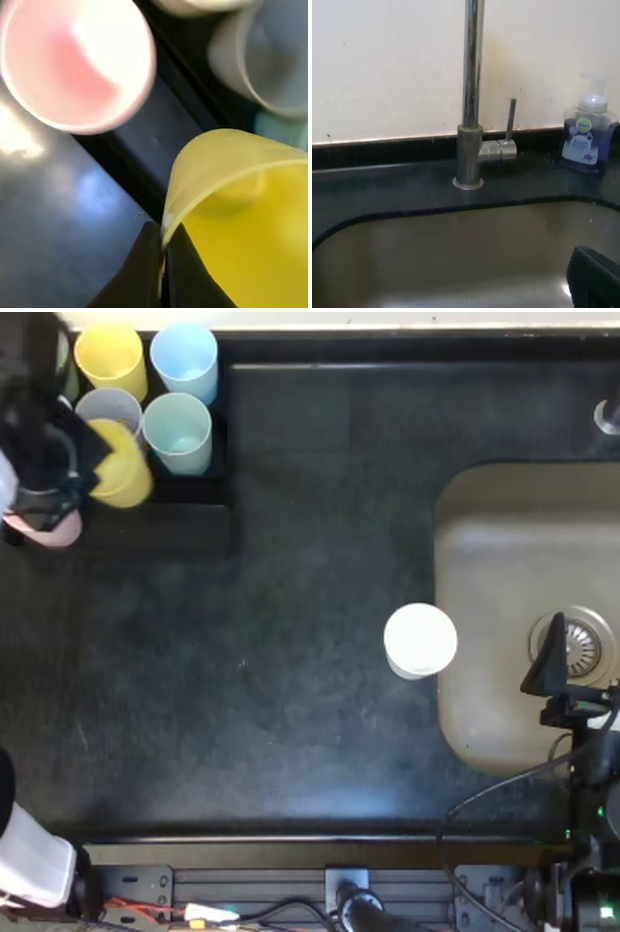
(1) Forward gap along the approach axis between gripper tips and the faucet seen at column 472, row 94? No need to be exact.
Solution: The faucet seen at column 472, row 94: 10 inches.
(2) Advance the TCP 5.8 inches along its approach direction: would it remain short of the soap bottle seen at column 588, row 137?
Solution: Yes.
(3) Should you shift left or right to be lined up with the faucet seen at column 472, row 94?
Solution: I'd say right.
